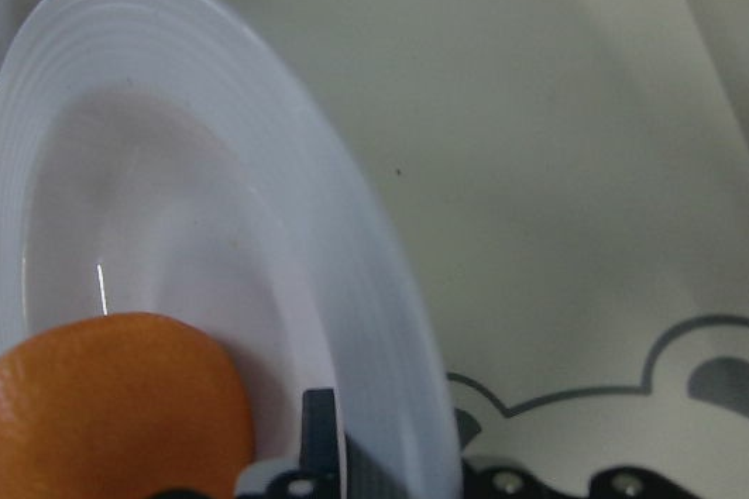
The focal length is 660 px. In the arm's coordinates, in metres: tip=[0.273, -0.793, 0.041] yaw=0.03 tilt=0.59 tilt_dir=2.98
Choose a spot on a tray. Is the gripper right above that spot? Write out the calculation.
Tray: at (560, 137)
Going straight down, the gripper lands at: (416, 393)
Offset right in the image ≈ 0.042 m
Offset up in the image ≈ 0.071 m
Image right, in the arm's axes = (cos(yaw), sin(yaw)) = (cos(0.03), sin(0.03)) = (1.000, 0.030)
Image up, in the arm's axes = (-sin(yaw), cos(yaw)) = (-0.030, 1.000)
Move = offset right × image right + offset up × image up = 0.042 × (1.000, 0.030) + 0.071 × (-0.030, 1.000) = (0.040, 0.072) m
New position = tip + move = (0.273, -0.793) + (0.040, 0.072) = (0.313, -0.721) m
Distance to move = √(0.040² + 0.072²) = 0.082 m
Lined up (within 0.02 m)? 0.082 ≥ 0.02, so no
